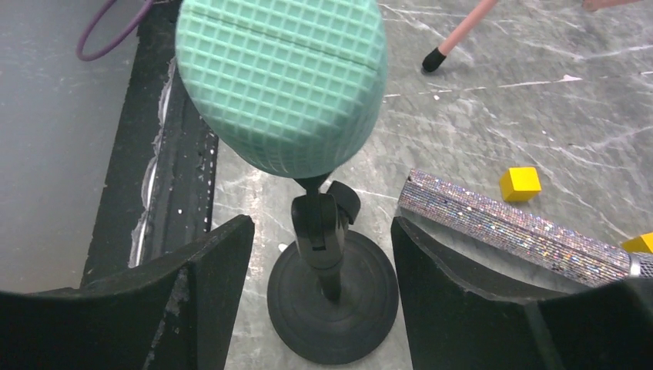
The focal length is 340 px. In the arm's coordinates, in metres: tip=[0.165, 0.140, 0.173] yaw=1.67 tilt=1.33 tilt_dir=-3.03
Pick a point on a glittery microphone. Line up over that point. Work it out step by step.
Glittery microphone: pixel (592, 262)
Going straight down, the gripper lands at: (319, 225)
Offset right in the image ≈ 0.204 m
Offset up in the image ≈ 0.012 m (measured in the arm's xy plane; from this camera angle, the point appears below the landing spot)
Image right, in the arm's axes = (cos(yaw), sin(yaw)) = (cos(1.67), sin(1.67)) = (-0.099, 0.995)
Image up, in the arm's axes = (-sin(yaw), cos(yaw)) = (-0.995, -0.099)
Move = offset right * image right + offset up * image up = 0.204 * (-0.099, 0.995) + 0.012 * (-0.995, -0.099) = (-0.032, 0.202) m
New position = tip + move = (0.165, 0.140) + (-0.032, 0.202) = (0.133, 0.342) m
Length of the move = sqrt((-0.032)^2 + 0.202^2) = 0.205 m
Lined up already (within 0.02 m)? 0.205 >= 0.02, so no
